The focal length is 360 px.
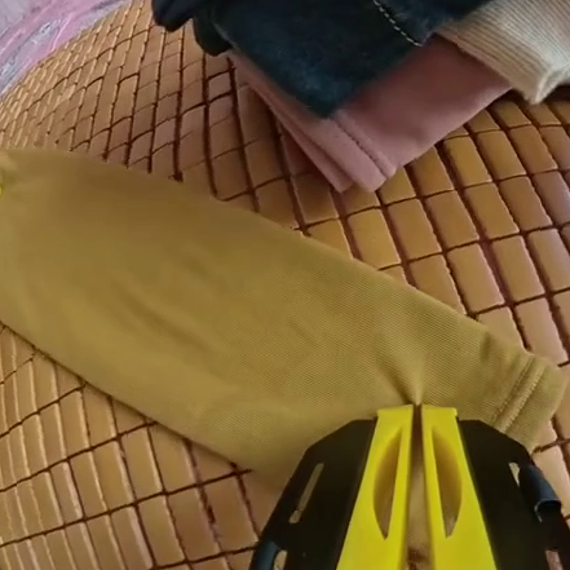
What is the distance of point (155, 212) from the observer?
10.67 inches

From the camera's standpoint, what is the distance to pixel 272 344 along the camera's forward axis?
207 millimetres

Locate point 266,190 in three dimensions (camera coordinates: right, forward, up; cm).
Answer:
(-1.4, 25.9, 6.5)

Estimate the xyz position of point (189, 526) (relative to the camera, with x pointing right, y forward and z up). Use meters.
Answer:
(-0.069, 0.191, -0.137)

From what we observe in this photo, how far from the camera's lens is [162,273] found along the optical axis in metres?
0.247

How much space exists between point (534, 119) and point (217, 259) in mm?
249

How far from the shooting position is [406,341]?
0.182 meters

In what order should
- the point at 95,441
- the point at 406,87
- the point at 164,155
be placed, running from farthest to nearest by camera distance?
the point at 164,155 → the point at 95,441 → the point at 406,87

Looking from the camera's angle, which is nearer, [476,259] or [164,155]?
[476,259]

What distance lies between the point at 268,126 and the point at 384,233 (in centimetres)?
13.4

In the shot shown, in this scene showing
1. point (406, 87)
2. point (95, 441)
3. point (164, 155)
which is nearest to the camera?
point (406, 87)

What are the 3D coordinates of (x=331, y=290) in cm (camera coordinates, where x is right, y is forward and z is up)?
(2.6, 20.6, -0.3)

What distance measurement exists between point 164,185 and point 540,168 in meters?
0.267

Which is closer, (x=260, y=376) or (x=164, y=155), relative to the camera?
(x=260, y=376)

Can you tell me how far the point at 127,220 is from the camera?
0.278 meters

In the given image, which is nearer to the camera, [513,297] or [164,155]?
[513,297]

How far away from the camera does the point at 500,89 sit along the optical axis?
0.571 feet

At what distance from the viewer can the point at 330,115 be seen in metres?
0.182

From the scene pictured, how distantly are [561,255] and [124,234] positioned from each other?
0.980 ft

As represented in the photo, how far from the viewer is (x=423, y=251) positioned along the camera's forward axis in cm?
21.2

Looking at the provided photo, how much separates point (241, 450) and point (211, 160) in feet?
0.687

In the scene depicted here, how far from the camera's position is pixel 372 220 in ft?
0.753

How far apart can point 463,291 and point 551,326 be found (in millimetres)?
58
